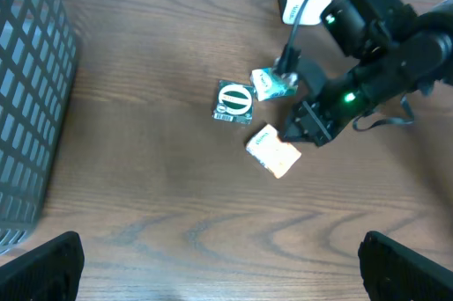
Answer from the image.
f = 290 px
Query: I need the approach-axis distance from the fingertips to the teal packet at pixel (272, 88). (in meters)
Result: 0.415
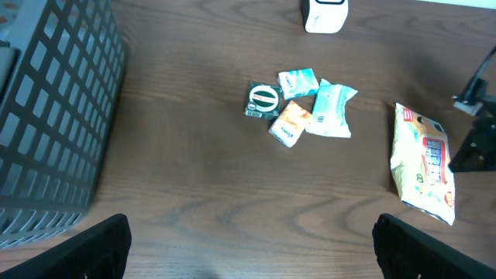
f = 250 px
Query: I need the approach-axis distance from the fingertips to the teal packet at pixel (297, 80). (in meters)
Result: 0.426
